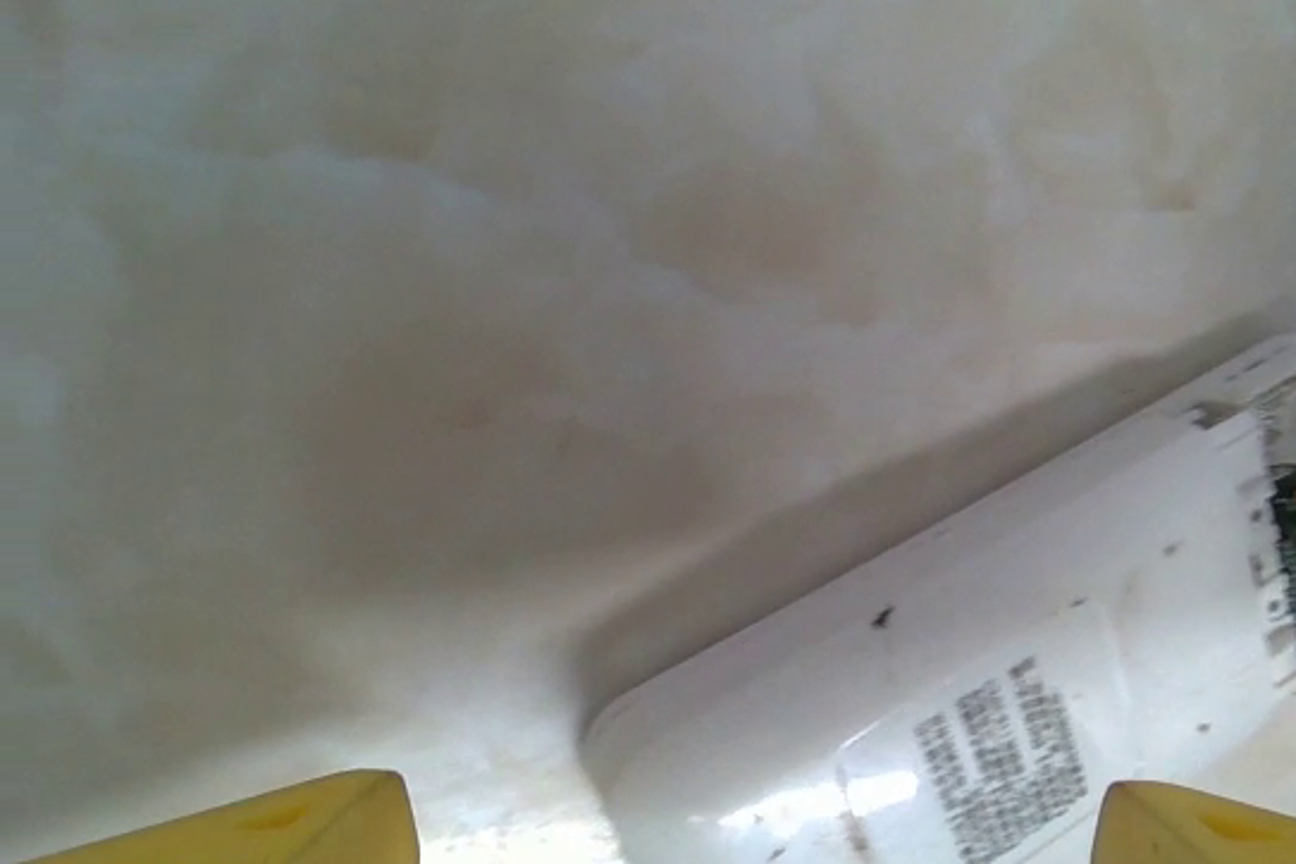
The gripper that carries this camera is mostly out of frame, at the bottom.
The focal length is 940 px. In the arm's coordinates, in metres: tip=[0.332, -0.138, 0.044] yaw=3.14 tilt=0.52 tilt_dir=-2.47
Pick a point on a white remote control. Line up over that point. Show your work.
White remote control: at (1003, 710)
Going straight down, the gripper lands at: (707, 768)
Gap right in the image ≈ 0.039 m
Gap up in the image ≈ 0.001 m
Image right, in the arm's axes = (cos(yaw), sin(yaw)) = (cos(3.14), sin(3.14)) = (-1.000, 0.002)
Image up, in the arm's axes = (-sin(yaw), cos(yaw)) = (-0.002, -1.000)
Move = gap right × image right + gap up × image up = 0.039 × (-1.000, 0.002) + 0.001 × (-0.002, -1.000) = (-0.039, -0.001) m
New position = tip + move = (0.332, -0.138) + (-0.039, -0.001) = (0.293, -0.139) m
Distance to move = √((-0.039)² + (-0.001)²) = 0.039 m
Already lined up (within 0.02 m)? 0.039 ≥ 0.02, so no
